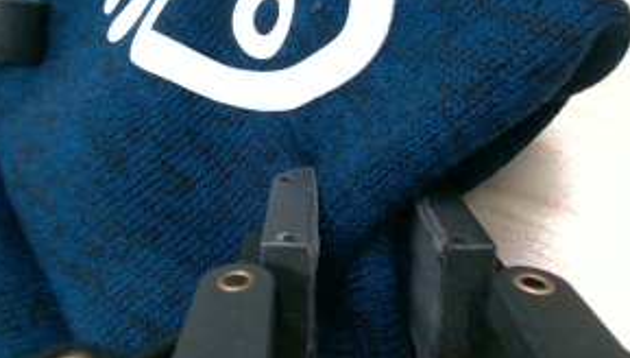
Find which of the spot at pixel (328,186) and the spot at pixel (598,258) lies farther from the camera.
the spot at pixel (598,258)
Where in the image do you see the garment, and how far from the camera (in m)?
(120,182), 0.091 m
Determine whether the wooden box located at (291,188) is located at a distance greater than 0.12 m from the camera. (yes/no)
not found
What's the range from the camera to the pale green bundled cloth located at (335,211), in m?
not visible
